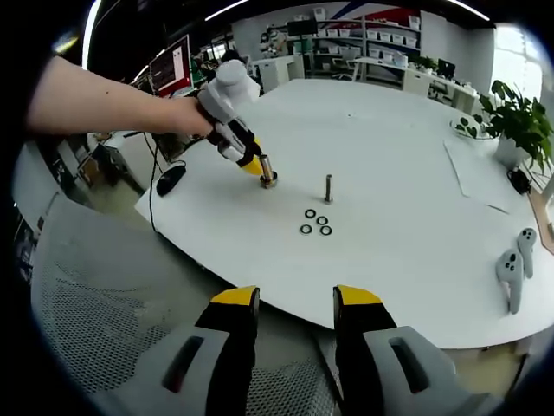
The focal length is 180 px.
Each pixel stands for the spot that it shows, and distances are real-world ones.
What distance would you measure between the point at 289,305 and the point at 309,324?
0.038 meters

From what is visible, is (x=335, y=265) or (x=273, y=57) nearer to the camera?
(x=335, y=265)

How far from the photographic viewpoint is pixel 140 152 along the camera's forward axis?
1.530 metres

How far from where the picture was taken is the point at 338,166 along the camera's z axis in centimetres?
37.5

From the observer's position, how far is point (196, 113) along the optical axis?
21.0 cm

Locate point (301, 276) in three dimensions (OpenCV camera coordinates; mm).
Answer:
(19, 97, 243)

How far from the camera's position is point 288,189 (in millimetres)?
354

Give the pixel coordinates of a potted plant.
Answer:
(511, 121)

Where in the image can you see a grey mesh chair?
(105, 295)

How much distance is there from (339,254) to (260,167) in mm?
202

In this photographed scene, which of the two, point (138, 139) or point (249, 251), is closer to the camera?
point (249, 251)

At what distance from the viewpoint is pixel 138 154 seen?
151.2 centimetres

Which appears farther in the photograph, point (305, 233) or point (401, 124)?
point (401, 124)

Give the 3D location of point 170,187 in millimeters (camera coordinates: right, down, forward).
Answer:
(-322, -55, 421)

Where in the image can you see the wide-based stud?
[268, 176]

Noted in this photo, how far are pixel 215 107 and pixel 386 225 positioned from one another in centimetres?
31.2

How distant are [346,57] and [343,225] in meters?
5.190

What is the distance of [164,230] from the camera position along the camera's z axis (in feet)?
1.105

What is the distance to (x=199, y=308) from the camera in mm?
229

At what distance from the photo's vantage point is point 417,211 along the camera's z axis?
275 millimetres
